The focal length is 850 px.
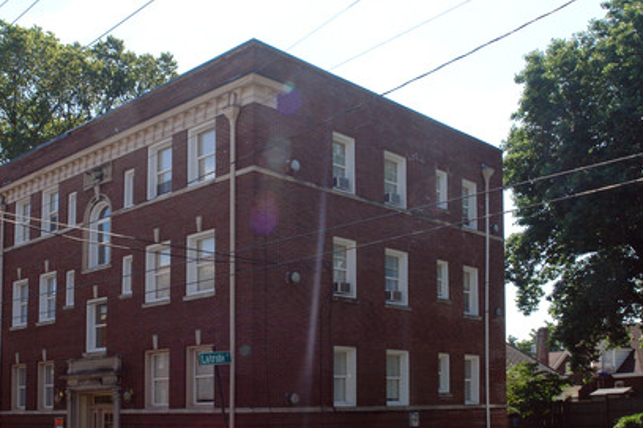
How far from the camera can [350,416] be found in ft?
76.4

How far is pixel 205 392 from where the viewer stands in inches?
884

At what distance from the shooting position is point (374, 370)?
80.9 ft

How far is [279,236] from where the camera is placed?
72.5 feet

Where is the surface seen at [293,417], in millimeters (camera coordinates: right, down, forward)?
(-701, 5182, 21505)

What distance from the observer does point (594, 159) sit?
34.6 metres

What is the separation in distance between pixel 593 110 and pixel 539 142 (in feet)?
8.07

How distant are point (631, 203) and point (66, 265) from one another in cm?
2126

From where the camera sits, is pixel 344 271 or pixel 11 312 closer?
pixel 344 271

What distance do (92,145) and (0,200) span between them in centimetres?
776

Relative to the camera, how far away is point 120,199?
1044 inches

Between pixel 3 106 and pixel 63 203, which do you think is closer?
pixel 63 203

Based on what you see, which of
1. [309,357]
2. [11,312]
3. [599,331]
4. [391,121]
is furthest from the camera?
[599,331]

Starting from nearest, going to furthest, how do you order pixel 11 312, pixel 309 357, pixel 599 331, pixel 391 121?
pixel 309 357 < pixel 391 121 < pixel 11 312 < pixel 599 331

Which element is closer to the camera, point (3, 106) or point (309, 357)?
point (309, 357)

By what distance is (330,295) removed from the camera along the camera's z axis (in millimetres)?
23238

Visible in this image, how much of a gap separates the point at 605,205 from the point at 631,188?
1.14 metres

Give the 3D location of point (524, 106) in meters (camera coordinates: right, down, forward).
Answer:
(8.65, -4.62, 37.59)

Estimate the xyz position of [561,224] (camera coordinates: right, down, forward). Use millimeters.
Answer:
(9684, 431, 35387)

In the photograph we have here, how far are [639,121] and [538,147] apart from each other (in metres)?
4.76

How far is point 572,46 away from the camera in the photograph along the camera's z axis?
1467 inches

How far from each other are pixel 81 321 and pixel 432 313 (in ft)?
37.5

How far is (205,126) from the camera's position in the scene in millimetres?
23529
